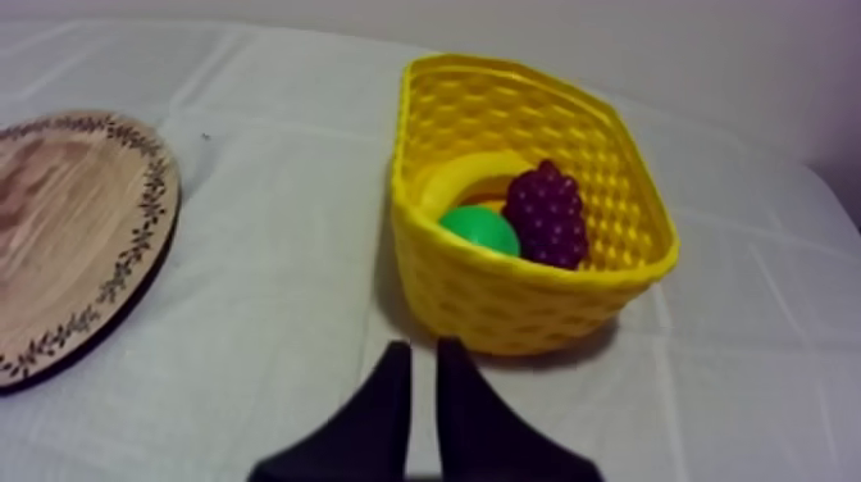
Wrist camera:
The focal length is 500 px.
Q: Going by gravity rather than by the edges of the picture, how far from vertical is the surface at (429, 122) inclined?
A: 21°
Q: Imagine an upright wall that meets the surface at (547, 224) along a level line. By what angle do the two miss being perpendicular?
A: 22°
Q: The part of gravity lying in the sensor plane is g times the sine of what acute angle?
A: 44°
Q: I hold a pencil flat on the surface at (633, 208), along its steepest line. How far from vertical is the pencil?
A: 13°
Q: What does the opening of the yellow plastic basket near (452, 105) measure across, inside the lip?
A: 0.219 m
